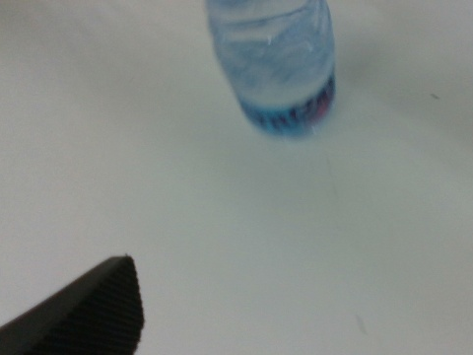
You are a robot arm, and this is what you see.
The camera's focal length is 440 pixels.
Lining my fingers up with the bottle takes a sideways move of 0.5 inches left.
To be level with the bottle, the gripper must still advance 6.9 inches.
